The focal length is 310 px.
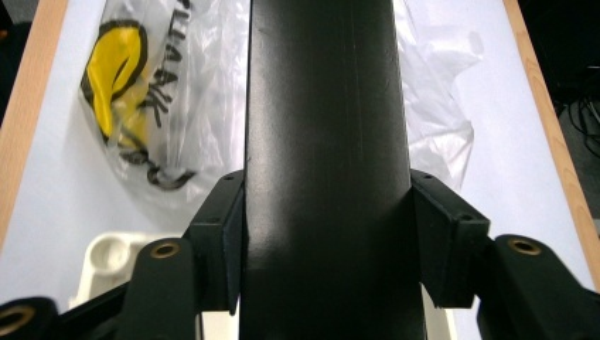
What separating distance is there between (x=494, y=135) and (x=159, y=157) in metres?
0.347

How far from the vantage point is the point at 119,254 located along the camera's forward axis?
14.7cm

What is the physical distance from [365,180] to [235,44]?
0.812 feet

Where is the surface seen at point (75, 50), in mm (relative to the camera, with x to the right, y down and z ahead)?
(-184, -98, 250)

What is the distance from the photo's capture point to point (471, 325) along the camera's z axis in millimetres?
269

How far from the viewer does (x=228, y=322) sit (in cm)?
21.4

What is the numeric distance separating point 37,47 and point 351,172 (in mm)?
294

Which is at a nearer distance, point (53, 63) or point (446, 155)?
point (446, 155)

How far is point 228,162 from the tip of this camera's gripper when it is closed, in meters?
0.148

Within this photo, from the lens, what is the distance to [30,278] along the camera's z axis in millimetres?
197

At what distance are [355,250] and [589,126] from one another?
2.046 m

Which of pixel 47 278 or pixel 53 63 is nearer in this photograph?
pixel 47 278

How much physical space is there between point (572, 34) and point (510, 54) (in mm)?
1318

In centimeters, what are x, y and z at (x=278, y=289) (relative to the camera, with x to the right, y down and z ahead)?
(-0.5, 2.9, 7.3)

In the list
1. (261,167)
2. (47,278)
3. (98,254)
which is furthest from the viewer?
(47,278)

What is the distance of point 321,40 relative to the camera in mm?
85

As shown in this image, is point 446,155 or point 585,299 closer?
point 585,299

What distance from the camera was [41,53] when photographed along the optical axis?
9.59 inches

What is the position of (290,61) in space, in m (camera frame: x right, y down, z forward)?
(-0.002, -0.030, 0.084)

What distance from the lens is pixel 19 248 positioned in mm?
200

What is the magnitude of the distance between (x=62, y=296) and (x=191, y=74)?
174mm

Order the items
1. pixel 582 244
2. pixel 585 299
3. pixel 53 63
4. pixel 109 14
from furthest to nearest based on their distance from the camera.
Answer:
pixel 582 244, pixel 53 63, pixel 109 14, pixel 585 299

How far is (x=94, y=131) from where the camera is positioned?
19.3 centimetres

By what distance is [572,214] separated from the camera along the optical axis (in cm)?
34.5

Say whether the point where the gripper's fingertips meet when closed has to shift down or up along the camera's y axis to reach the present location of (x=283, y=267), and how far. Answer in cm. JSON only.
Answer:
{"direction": "down", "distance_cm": 1.7}

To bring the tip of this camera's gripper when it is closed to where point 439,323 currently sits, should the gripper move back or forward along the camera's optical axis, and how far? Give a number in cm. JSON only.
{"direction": "forward", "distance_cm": 6.8}

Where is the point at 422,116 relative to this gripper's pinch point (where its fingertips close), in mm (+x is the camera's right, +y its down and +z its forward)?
(93, -50, 141)
